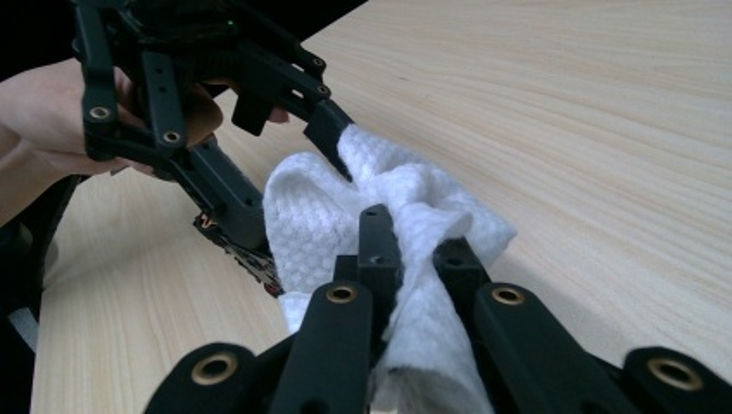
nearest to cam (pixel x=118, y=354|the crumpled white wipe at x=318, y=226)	the crumpled white wipe at x=318, y=226
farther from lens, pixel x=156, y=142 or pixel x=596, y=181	pixel x=596, y=181
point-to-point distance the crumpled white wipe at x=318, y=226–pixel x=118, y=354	18.9 cm
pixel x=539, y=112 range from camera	24.5 cm
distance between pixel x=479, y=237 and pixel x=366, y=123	21.2 cm
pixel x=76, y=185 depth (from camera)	42.0 cm
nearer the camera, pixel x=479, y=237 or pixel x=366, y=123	pixel x=479, y=237
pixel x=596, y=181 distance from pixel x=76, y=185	49.9 cm
